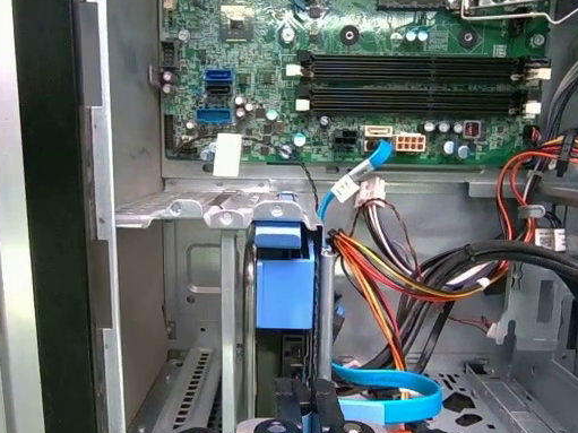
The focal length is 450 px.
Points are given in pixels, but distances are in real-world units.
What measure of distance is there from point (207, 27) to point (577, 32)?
239 millimetres

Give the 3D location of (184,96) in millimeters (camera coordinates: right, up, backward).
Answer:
(-67, 77, -288)

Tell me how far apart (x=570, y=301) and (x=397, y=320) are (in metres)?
0.141

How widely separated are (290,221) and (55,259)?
0.263 ft

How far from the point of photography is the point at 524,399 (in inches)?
11.56

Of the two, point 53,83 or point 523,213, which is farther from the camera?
point 523,213

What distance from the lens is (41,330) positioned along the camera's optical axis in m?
0.148

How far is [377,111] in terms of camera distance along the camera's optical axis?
0.287 metres

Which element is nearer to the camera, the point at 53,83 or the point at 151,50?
the point at 53,83

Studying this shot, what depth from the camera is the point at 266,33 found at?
285mm

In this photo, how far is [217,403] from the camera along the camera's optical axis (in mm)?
251

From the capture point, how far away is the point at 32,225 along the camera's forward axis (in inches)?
5.63

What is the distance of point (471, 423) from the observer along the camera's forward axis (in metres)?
0.267

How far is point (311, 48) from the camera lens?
0.286 m

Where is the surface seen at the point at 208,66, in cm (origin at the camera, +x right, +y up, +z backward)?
(-5.2, 9.6, -28.6)

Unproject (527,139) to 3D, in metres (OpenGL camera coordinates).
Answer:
(0.154, 0.050, -0.294)

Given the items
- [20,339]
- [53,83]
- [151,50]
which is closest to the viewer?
[53,83]

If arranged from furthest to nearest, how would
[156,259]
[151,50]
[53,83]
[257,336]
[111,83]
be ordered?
[156,259] → [151,50] → [111,83] → [257,336] → [53,83]

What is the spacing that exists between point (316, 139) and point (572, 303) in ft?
0.708

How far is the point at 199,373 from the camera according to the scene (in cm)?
27.9

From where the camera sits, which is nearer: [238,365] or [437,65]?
[238,365]

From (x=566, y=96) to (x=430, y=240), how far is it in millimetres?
122

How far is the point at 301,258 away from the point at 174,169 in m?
0.166
